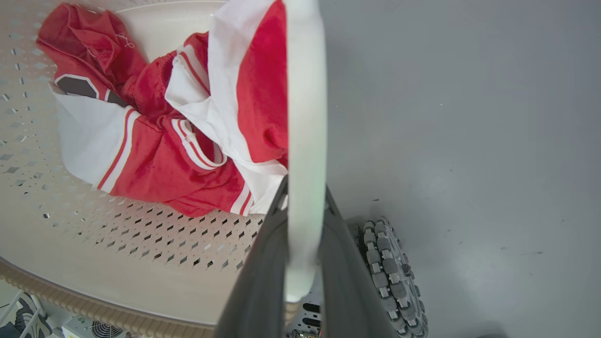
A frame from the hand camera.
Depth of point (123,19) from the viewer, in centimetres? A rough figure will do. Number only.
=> 23
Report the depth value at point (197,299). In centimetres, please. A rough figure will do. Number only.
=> 16
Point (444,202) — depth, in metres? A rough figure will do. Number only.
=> 0.24
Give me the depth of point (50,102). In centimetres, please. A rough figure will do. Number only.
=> 23
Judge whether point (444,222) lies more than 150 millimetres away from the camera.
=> yep
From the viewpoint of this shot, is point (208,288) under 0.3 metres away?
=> yep
